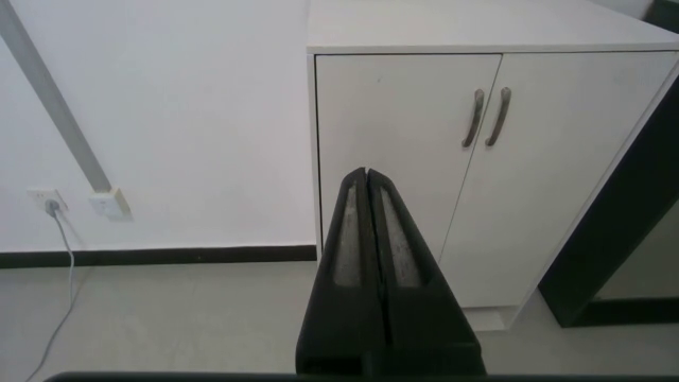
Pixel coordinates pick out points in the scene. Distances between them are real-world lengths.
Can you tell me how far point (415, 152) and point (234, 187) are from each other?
1.534 feet

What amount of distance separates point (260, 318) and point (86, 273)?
0.49 metres

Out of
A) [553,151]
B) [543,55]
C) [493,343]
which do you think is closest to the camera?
[543,55]

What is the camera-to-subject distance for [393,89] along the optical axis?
0.39 meters

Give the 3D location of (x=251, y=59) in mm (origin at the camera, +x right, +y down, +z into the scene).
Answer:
(-147, -231, 600)

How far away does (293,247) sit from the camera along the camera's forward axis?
0.91m

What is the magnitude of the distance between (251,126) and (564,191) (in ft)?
1.79

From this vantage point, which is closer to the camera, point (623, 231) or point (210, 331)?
point (623, 231)

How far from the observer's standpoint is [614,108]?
43.1 cm

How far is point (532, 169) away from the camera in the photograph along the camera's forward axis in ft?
1.60

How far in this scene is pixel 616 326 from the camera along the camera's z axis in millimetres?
836

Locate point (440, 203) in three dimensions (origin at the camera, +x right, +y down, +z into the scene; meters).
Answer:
(0.153, 0.013, 0.520)

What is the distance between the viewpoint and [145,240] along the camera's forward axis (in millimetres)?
879

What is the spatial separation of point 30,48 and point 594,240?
1.07 m

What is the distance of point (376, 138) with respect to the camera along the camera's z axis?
43.2 centimetres

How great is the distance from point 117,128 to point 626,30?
81.3 centimetres

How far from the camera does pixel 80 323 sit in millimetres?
823

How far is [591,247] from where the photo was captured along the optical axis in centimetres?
70.0

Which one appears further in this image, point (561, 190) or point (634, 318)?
point (634, 318)

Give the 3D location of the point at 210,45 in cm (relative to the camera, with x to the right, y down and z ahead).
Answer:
(-21.1, -24.9, 58.2)

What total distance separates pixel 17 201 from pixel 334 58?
84.9 cm

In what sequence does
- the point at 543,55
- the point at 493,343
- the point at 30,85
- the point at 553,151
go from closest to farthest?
the point at 543,55, the point at 553,151, the point at 30,85, the point at 493,343

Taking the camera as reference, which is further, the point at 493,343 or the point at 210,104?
the point at 493,343
